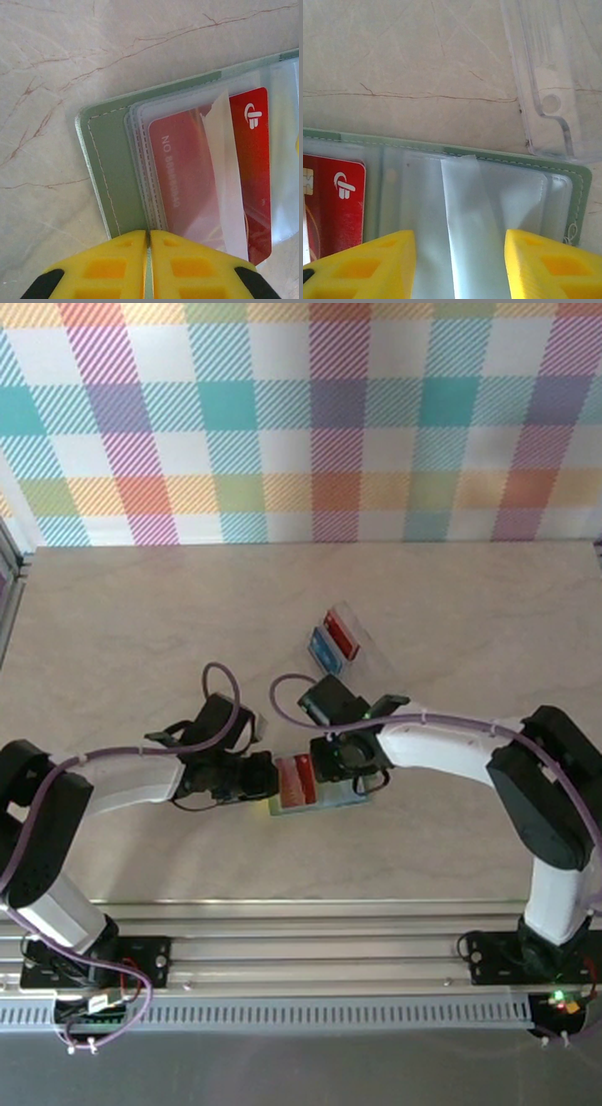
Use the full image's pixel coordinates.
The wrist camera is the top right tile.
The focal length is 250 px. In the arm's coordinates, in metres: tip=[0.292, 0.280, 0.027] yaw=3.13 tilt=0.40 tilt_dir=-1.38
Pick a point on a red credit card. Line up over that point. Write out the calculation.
Red credit card: pixel (337, 205)
Going straight down, the gripper lands at: (461, 234)
Error right in the picture: about -0.051 m
Error up in the picture: about 0.012 m
Picture right, in the arm's axes = (cos(yaw), sin(yaw)) = (cos(3.13), sin(3.13)) = (-1.000, 0.012)
Picture up, in the arm's axes = (-sin(yaw), cos(yaw)) = (-0.012, -1.000)
Move = error right * picture right + error up * picture up = -0.051 * (-1.000, 0.012) + 0.012 * (-0.012, -1.000) = (0.051, -0.013) m
Target = tip + move = (0.292, 0.280) + (0.051, -0.013) = (0.343, 0.267) m
Distance to move = sqrt(0.051^2 + (-0.013)^2) = 0.053 m
Lined up before moving (within 0.02 m)? 0.053 >= 0.02, so no
